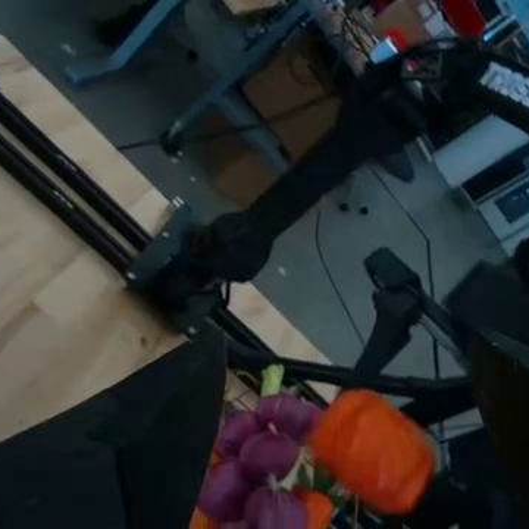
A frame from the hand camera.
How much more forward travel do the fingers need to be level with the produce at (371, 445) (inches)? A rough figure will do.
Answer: Something like 6 in.
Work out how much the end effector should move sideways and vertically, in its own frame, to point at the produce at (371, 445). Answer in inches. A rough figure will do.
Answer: You'd move 1 in right and 6 in down.
